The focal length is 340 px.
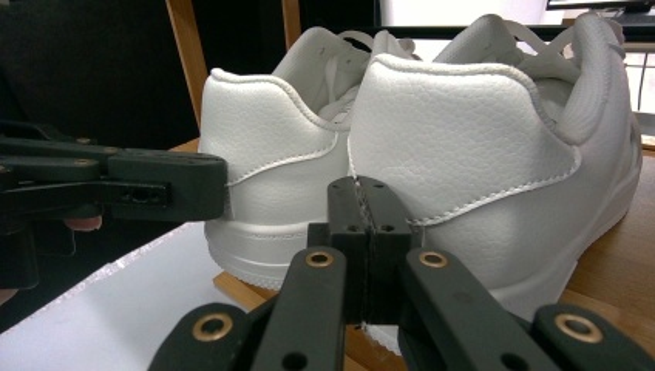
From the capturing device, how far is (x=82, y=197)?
0.401ft

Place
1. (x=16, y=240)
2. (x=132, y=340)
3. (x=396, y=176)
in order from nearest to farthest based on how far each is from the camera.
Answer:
(x=396, y=176), (x=16, y=240), (x=132, y=340)

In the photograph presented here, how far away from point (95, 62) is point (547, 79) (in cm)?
119.9

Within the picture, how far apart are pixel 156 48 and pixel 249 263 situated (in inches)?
47.05

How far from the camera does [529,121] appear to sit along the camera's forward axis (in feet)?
0.29

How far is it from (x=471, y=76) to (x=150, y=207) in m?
0.12

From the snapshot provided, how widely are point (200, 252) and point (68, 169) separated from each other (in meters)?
0.39

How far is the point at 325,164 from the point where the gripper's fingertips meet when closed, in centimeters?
3.4

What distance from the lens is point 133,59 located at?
42.10 inches

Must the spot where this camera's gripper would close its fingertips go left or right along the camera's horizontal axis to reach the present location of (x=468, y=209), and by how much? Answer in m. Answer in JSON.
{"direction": "right", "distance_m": 0.026}

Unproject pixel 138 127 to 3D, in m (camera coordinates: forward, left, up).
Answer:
(1.138, 0.642, 0.196)

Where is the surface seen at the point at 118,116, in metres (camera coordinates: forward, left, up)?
(1.087, 0.680, 0.222)

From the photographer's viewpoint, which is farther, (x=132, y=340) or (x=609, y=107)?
(x=132, y=340)

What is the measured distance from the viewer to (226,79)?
0.448ft

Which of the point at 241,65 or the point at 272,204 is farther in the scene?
the point at 241,65

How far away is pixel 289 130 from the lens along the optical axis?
13.6cm

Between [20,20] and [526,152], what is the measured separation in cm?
122.1

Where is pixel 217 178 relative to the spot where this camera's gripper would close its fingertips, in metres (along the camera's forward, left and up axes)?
(0.021, 0.052, 0.009)

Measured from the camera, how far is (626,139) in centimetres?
11.9

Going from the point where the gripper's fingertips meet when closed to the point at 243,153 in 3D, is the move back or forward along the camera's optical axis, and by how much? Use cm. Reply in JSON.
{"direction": "forward", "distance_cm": 2.9}

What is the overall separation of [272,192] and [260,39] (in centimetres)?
144.7

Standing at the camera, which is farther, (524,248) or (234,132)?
(234,132)

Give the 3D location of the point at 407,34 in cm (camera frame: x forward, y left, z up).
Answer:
(118.7, -28.5, 53.3)

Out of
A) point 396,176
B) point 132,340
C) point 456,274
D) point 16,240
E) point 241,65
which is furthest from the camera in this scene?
point 241,65

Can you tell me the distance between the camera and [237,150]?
14.2 centimetres

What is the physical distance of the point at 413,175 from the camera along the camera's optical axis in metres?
0.09

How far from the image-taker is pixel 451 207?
84 millimetres
